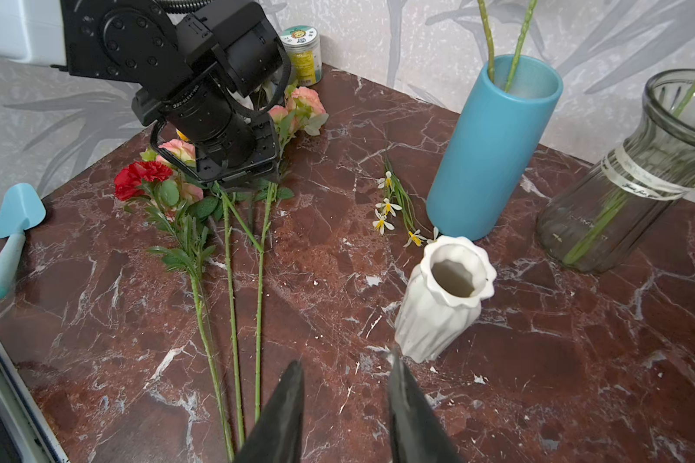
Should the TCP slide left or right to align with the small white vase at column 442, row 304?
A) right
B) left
A)
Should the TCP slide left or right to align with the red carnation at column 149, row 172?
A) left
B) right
A)
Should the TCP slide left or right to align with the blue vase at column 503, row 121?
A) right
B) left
A)
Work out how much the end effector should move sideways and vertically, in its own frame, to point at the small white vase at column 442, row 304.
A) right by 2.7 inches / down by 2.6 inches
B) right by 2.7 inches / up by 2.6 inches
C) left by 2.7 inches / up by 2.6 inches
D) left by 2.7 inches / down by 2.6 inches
A)
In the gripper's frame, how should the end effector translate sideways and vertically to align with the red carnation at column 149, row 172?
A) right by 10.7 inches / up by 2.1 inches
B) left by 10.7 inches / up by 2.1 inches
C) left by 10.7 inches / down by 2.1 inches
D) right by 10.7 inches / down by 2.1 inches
C)
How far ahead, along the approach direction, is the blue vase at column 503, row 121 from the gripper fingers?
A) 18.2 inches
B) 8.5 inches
B)
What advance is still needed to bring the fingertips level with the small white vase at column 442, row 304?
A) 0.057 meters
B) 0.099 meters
B)
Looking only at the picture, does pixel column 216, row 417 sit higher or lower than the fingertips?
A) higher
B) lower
B)
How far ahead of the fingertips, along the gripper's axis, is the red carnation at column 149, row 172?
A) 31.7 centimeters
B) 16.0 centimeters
A)
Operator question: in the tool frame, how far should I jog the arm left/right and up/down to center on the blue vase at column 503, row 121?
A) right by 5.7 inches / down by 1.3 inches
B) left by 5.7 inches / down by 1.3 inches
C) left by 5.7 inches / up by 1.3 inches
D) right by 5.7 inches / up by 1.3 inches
D)
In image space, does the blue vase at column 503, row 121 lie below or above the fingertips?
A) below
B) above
B)
